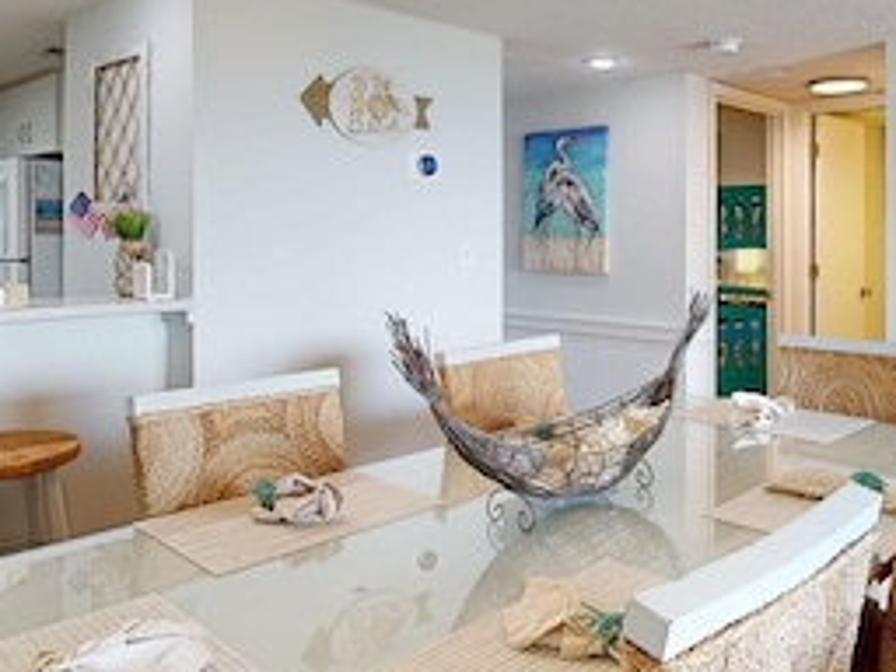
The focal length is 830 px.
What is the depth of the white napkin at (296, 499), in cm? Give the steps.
Opposite edges: (250, 497), (343, 502)
Real size ≈ 17.1 cm
Size in pixels = sqrt((343 - 250)^2 + (502 - 497)^2) = 93 px
Depth = focal length * real size / size in pixels = 830 * 17.1 / 93 = 152.6 cm
